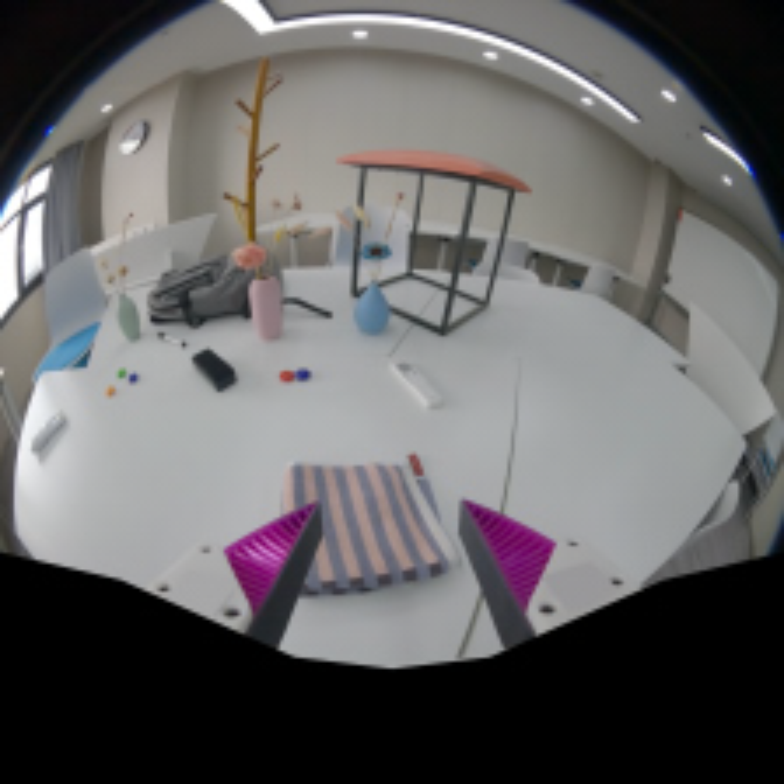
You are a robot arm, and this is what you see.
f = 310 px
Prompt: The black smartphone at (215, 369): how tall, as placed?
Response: Around 3.3 cm

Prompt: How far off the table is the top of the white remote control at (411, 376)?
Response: Around 1.6 cm

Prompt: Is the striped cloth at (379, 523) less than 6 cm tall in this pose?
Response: Yes

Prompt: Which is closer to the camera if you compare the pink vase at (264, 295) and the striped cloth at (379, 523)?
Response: The striped cloth

